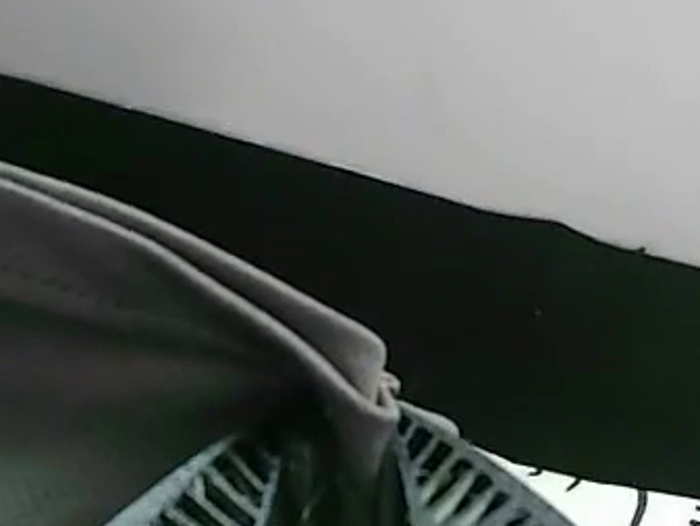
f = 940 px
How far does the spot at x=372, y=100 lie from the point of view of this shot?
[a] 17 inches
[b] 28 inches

a

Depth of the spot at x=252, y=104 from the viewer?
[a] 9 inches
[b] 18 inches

b

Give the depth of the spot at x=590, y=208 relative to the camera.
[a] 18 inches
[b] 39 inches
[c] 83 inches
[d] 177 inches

a

